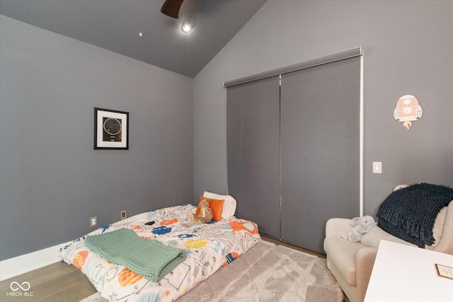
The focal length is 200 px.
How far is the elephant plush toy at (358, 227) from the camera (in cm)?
191.7
